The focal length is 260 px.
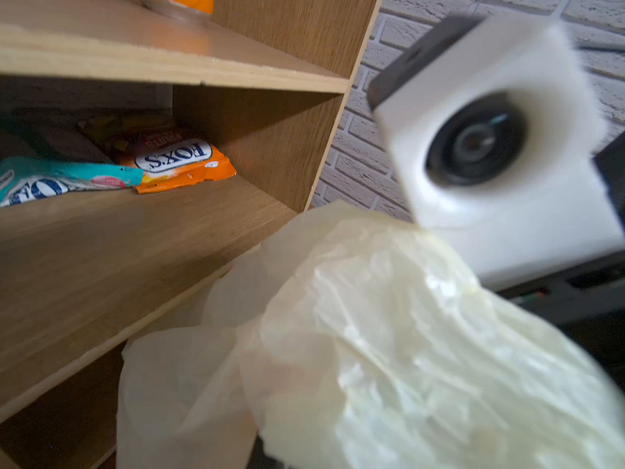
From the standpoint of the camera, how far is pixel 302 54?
0.28m

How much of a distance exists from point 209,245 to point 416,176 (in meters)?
0.22

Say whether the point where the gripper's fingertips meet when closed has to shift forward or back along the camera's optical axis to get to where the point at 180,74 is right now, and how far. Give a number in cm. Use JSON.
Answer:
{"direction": "forward", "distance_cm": 2.2}

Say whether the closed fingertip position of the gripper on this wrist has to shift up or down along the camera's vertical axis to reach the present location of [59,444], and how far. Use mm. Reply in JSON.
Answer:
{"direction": "down", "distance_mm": 123}

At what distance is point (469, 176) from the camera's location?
2.75 inches

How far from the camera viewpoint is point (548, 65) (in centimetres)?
5.6

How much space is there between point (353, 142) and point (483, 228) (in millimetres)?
666

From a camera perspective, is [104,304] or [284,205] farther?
[284,205]

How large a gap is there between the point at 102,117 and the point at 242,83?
285 millimetres

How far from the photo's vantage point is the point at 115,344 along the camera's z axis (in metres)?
0.16

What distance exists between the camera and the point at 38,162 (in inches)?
7.61

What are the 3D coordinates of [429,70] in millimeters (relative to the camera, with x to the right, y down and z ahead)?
(25, -33, 62)

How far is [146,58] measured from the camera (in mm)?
99

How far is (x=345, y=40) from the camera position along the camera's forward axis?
0.26 meters

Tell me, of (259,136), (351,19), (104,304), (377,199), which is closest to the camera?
(104,304)

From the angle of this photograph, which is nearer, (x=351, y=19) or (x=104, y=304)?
(x=104, y=304)

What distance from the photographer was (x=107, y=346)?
0.505 ft

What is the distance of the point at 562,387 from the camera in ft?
0.19

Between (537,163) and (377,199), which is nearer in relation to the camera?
(537,163)

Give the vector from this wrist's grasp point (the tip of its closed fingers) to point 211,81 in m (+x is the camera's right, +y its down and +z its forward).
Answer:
(-0.040, -0.125, 0.038)

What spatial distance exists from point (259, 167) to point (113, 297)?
0.23m

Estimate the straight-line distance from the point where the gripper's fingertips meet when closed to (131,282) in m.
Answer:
0.16

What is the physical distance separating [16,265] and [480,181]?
0.27 m

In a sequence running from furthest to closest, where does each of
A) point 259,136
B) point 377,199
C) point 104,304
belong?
point 377,199 > point 259,136 > point 104,304

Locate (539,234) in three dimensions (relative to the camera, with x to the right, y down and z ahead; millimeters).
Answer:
(60, 0, 77)

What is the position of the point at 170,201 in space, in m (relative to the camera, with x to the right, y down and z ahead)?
(-0.158, -0.034, 0.278)

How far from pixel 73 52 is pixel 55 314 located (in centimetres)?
15.3
